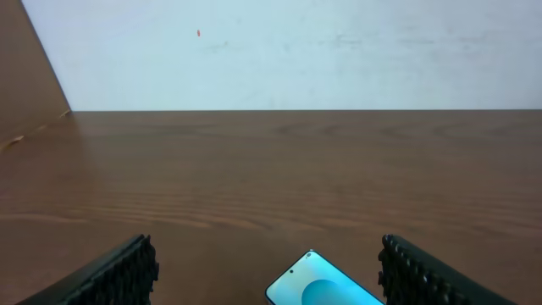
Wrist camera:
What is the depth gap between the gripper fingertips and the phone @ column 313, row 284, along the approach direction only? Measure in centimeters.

10.2 cm

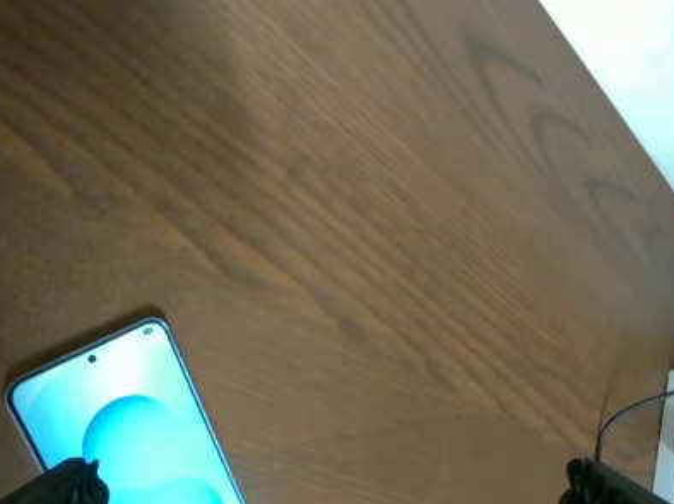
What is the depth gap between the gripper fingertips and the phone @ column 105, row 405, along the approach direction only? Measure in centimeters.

11.9 cm

